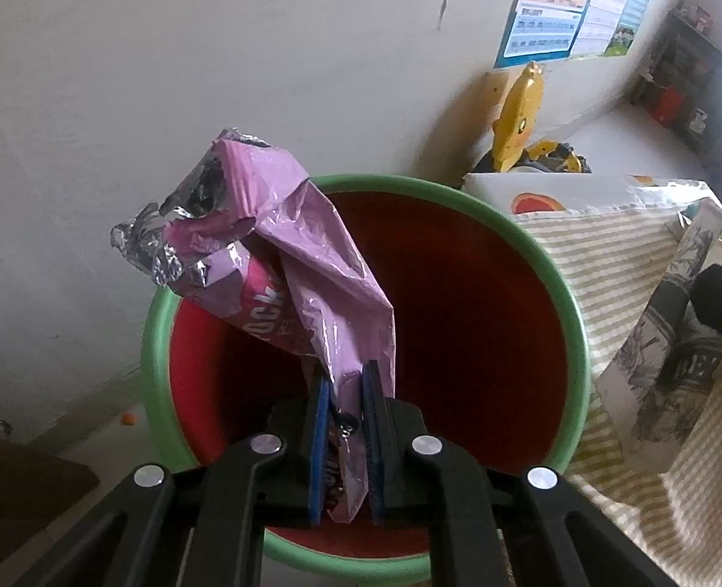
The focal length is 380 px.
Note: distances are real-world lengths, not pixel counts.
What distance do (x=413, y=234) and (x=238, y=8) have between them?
9.85 inches

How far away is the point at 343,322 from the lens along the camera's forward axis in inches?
4.74

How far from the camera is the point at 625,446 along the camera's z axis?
7.02 inches

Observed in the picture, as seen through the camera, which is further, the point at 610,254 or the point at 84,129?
the point at 610,254

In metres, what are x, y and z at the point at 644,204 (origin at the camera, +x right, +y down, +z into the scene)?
(0.332, -0.100, 0.335)

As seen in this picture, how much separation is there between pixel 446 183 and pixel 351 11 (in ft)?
1.743

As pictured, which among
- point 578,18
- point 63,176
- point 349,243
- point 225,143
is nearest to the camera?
point 225,143

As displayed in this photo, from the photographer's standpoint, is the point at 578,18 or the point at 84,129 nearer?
the point at 84,129

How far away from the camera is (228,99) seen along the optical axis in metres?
0.315

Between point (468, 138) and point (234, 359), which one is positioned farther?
point (468, 138)

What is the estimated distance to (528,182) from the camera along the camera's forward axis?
0.313 meters

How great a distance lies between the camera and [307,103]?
38.8 cm

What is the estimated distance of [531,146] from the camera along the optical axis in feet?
2.644

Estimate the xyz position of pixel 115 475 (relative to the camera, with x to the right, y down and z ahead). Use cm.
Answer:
(-44.8, 34.2, 52.2)

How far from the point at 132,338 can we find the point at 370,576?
47.8 centimetres

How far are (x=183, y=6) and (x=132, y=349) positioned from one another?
0.464m

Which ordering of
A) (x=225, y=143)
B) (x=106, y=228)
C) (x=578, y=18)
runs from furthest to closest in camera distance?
1. (x=578, y=18)
2. (x=106, y=228)
3. (x=225, y=143)

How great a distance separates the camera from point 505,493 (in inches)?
2.86

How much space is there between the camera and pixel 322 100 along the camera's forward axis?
1.314 feet

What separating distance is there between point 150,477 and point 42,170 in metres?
0.314

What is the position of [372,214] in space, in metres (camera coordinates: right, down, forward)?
(0.008, -0.056, 0.262)

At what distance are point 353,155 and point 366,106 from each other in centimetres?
8.2

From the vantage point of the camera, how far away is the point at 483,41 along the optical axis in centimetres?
49.0
